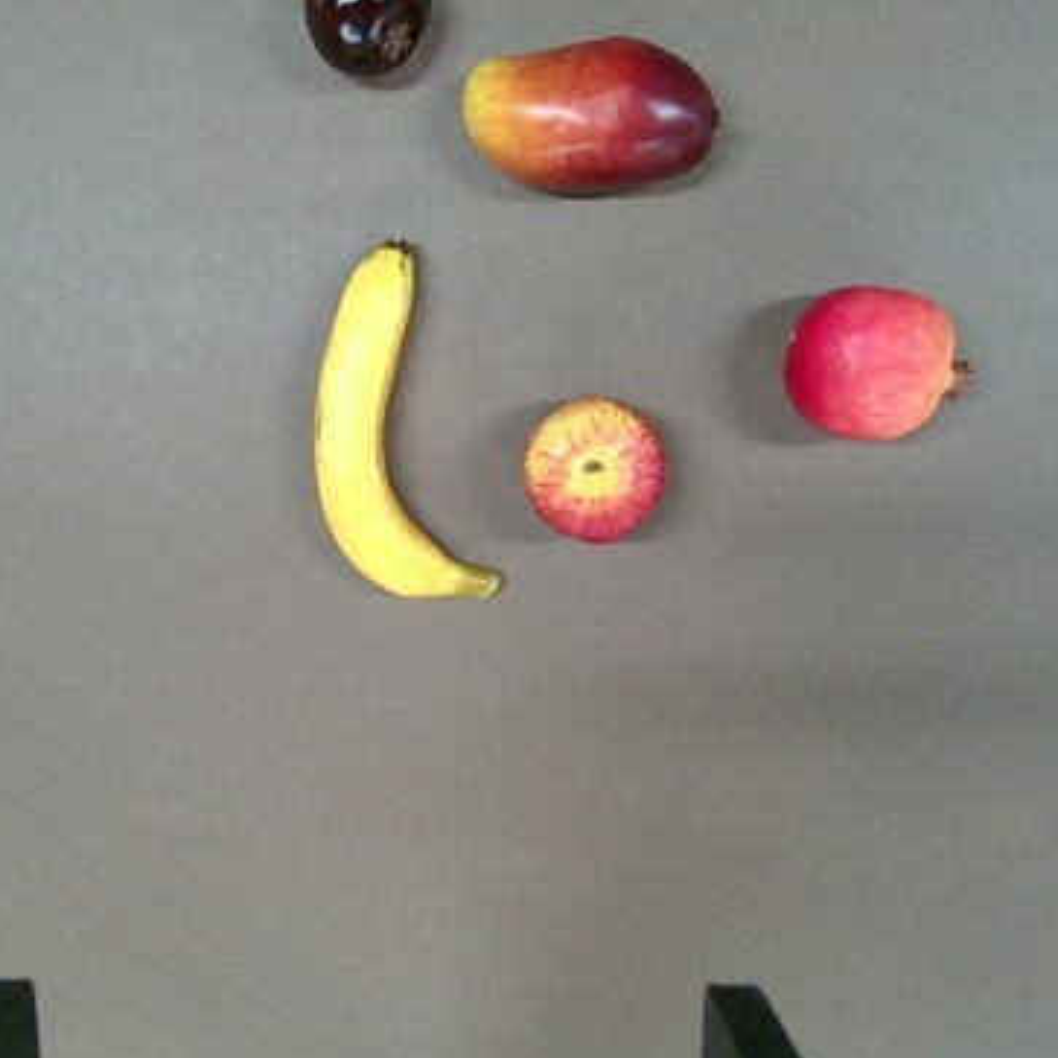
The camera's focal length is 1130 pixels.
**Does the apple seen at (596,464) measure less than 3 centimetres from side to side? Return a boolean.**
False

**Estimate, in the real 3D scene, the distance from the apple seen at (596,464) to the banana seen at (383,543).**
12.3 centimetres

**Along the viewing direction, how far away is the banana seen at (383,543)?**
60.3 centimetres

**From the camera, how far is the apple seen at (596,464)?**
55.3 centimetres

